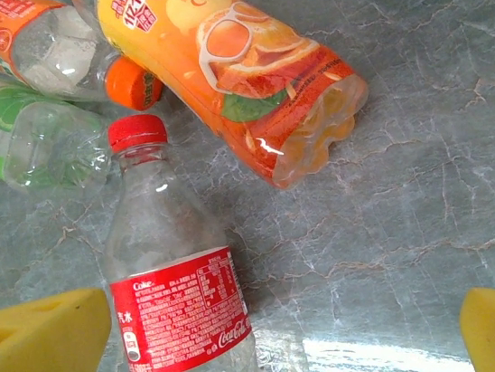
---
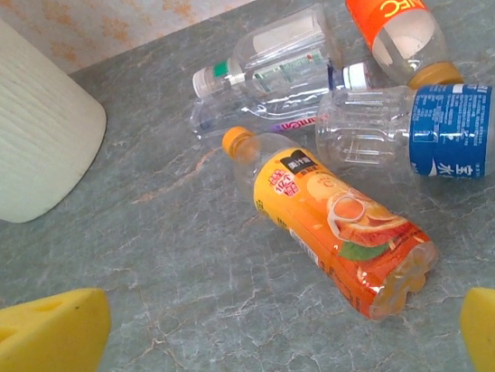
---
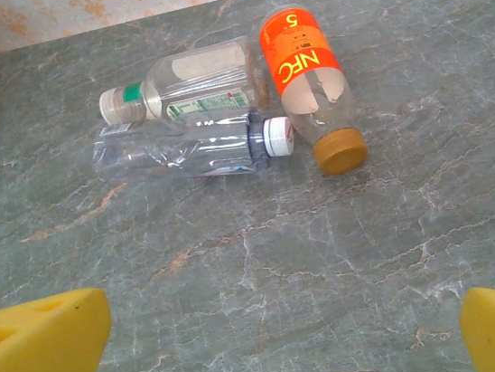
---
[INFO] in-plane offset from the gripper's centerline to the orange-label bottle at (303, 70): Right: 0.015 metres, up: 0.021 metres.
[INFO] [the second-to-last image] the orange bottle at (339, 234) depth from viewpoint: 0.218 metres.
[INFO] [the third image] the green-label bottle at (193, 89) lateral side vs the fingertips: Left.
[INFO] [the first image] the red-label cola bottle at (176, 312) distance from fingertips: 0.084 metres.
